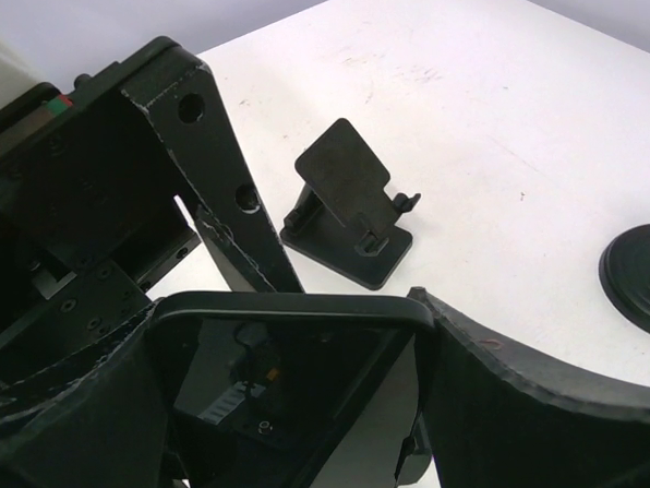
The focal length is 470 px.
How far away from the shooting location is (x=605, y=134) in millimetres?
519

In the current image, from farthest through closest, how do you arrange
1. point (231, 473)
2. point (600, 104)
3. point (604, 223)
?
1. point (600, 104)
2. point (604, 223)
3. point (231, 473)

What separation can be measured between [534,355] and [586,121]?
0.523 m

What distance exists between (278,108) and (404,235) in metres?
0.262

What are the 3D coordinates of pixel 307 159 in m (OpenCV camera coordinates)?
(-0.015, -0.065, 0.363)

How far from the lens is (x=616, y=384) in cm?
8.6

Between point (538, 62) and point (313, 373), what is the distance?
626 millimetres

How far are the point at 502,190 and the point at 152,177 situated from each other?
41.2 centimetres

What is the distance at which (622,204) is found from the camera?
458 millimetres

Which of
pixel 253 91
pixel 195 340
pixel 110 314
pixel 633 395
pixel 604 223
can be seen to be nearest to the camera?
pixel 633 395

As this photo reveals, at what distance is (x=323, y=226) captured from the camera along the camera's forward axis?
0.463m

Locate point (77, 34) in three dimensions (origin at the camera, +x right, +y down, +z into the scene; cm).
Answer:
(-34.3, -29.0, 62.9)

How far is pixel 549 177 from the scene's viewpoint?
488 millimetres

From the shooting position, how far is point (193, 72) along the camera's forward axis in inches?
4.59

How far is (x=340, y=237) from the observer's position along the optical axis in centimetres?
45.4

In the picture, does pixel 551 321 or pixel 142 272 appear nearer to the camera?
pixel 142 272

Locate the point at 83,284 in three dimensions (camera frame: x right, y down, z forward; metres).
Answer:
(-0.078, 0.013, 0.147)

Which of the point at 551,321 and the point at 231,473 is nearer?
the point at 231,473

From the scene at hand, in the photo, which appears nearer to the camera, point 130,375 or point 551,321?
point 130,375

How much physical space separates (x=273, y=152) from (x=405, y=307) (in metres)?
0.463

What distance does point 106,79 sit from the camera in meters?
0.117

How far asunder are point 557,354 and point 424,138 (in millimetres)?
276

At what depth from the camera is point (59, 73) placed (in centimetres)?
64.7
